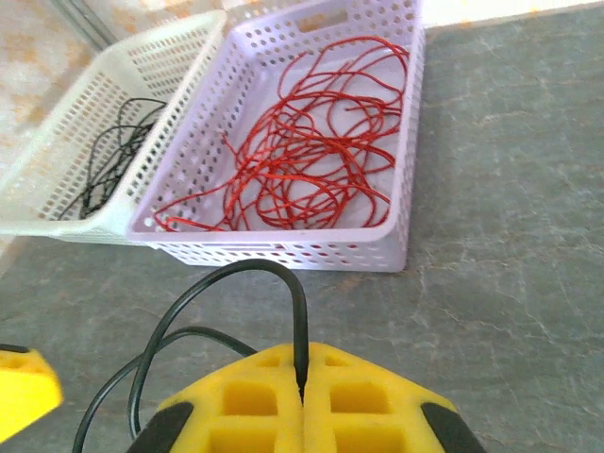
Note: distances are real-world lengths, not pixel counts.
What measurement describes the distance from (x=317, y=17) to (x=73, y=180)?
40.9 cm

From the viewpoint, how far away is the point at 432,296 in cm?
28.4

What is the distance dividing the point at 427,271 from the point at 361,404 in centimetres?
24.0

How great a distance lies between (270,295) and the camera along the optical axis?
0.34m

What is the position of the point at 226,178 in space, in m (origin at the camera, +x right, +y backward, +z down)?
(-0.096, -0.450, -0.054)

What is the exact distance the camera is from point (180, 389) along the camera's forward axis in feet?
1.07

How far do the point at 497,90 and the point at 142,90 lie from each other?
54.0cm

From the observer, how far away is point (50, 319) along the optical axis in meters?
0.45

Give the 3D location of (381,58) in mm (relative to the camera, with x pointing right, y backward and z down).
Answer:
(92, -446, -200)

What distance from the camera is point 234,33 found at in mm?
487

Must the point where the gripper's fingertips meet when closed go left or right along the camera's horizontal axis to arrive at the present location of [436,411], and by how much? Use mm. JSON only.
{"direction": "right", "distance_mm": 21}

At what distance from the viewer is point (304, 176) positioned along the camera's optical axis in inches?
15.73

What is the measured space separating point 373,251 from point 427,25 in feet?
1.15

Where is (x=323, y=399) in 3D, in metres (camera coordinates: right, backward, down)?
(0.003, -0.065, 0.031)

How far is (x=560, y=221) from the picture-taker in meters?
0.28

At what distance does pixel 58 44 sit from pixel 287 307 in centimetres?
66.7

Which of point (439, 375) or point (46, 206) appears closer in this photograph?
point (439, 375)

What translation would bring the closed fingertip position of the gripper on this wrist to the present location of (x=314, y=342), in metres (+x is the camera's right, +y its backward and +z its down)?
(0.007, -0.209, 0.062)

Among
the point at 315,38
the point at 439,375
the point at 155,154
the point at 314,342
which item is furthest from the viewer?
the point at 315,38

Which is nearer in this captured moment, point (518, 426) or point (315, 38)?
point (518, 426)

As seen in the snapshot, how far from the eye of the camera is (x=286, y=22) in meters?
0.47

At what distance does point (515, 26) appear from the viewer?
0.41 metres

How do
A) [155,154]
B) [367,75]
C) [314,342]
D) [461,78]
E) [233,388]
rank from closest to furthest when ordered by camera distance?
[233,388] < [314,342] < [155,154] < [461,78] < [367,75]

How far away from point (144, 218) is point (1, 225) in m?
0.18

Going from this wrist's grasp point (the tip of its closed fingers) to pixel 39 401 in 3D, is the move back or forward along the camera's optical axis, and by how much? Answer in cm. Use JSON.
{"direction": "forward", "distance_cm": 9.7}

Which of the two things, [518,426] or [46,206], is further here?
[46,206]

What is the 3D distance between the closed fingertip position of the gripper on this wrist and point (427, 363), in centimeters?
19.9
